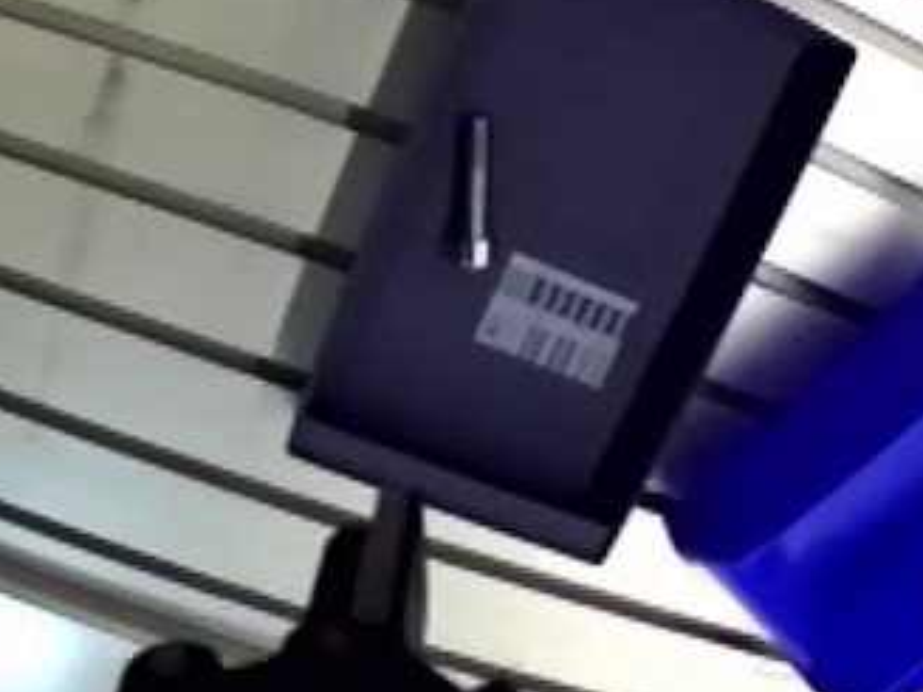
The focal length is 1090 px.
[request] Can I get the width of the white barcode label?
[reply] I'd say 0.035m.
[request] Okay, the dark rectangular tray versus the blue bin: which one's closer to the camera?
[reply] The dark rectangular tray is the nearer one.
[request] How big is the white barcode label along its longest side?
[reply] I'd say 0.052m.
[request] Give me the depth of the white barcode label.
[reply] It's roughly 0.387m from the lens.
